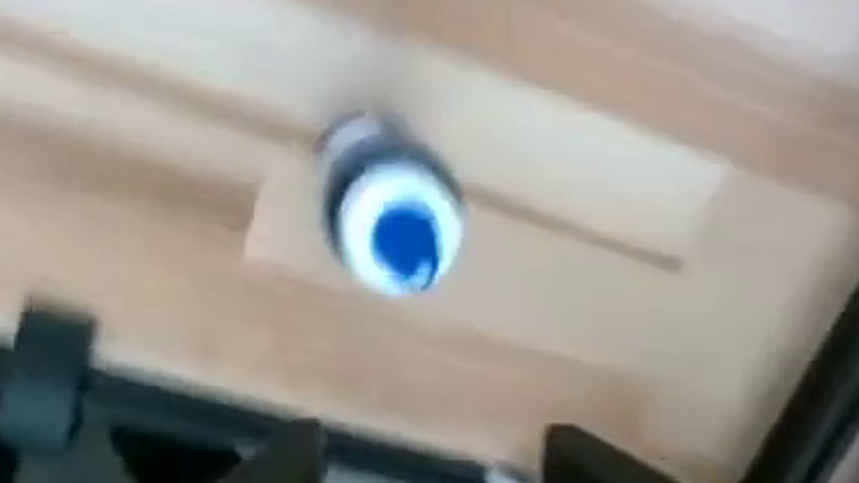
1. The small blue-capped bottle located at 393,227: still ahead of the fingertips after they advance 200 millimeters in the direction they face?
nope
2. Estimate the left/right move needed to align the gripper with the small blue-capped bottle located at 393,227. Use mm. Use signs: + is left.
5
